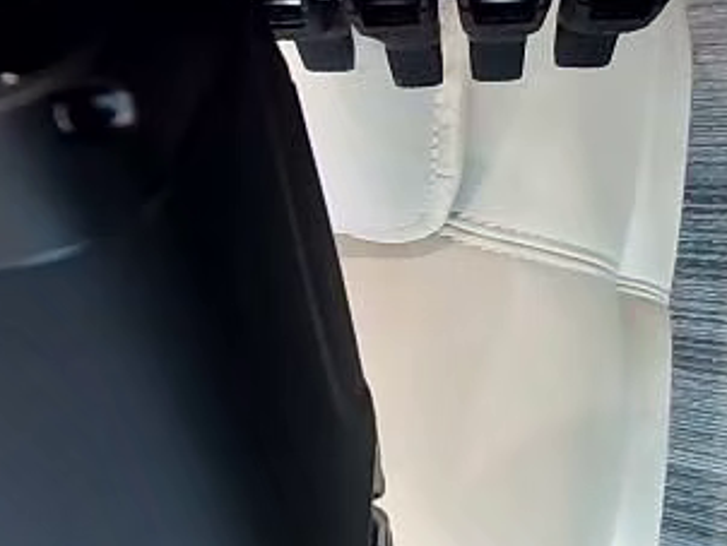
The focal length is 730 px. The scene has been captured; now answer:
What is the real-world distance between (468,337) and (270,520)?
19.8cm

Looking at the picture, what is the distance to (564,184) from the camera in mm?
291

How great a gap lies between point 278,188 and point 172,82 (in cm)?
1.5

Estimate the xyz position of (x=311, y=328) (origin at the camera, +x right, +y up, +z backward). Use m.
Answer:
(-0.005, -0.005, -0.072)

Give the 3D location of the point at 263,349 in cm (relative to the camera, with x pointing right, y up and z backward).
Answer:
(-0.8, -0.6, -6.4)

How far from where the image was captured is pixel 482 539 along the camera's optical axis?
0.860ft

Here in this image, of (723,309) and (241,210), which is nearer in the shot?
(241,210)

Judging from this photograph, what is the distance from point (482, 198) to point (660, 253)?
0.234m

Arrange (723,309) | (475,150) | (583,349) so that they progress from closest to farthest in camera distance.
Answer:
(475,150)
(583,349)
(723,309)

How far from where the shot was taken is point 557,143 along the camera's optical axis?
0.284 metres

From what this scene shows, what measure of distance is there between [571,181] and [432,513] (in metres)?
0.140

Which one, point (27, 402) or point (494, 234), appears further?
point (494, 234)

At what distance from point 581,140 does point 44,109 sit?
0.280 metres

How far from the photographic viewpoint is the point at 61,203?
5.0 cm

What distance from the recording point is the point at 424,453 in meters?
0.250

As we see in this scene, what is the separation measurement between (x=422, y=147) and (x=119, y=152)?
0.578ft

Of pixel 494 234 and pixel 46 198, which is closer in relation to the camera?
pixel 46 198

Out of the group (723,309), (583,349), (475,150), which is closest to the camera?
(475,150)

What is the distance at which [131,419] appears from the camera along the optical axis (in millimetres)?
58

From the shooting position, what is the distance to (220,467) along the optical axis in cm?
6.2

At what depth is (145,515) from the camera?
0.062 m

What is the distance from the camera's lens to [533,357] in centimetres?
27.8

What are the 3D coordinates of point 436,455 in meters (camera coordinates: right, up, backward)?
(0.025, -0.060, -0.252)
